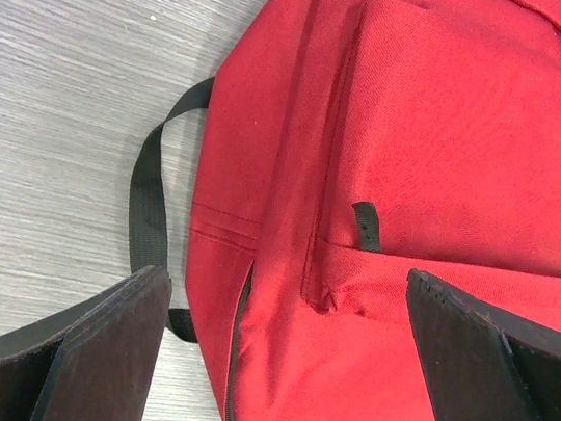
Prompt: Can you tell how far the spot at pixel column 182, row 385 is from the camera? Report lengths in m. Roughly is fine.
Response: About 0.32 metres from the camera.

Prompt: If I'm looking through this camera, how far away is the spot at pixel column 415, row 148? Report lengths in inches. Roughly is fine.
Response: 9 inches or so.

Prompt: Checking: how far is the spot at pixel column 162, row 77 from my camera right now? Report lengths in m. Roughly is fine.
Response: Maybe 0.30 metres.

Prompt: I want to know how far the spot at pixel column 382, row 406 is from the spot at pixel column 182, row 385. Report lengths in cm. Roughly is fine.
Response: They're about 16 centimetres apart.

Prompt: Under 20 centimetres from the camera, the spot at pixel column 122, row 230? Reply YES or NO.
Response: NO

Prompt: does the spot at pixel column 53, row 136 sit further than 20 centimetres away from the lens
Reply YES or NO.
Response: YES

